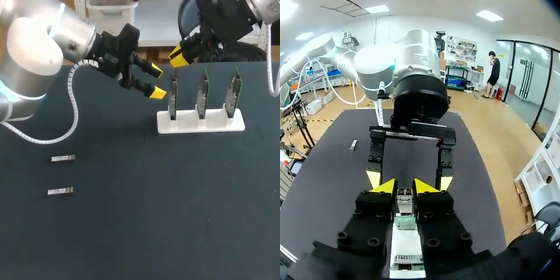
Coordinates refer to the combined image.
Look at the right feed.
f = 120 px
<question>What distance is there between the spot at (356,57) and the spot at (489,164) (cm)?</question>
<answer>It's about 163cm.</answer>
<question>Tell me the distance from the viewpoint to the spot at (489,164). (Unit: cm)</question>
<answer>Close to 137cm.</answer>
<question>How far into the scene is the spot at (363,104), counting from the camera (cm)?</question>
<answer>237cm from the camera.</answer>
<question>what is distance of the spot at (316,73) to the camera
(Unit: cm)</question>
<answer>Close to 283cm.</answer>
